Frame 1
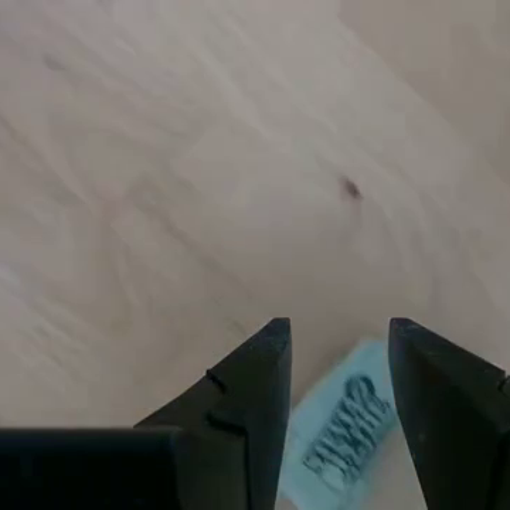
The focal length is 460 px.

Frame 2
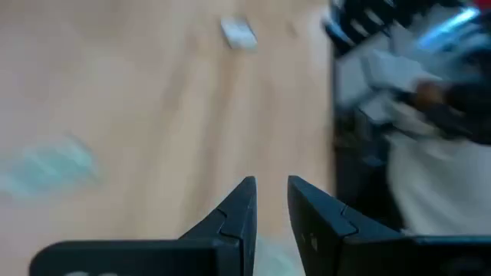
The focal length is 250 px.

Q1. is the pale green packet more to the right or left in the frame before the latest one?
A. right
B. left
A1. A.

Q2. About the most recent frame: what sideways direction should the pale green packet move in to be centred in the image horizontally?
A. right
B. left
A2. A.

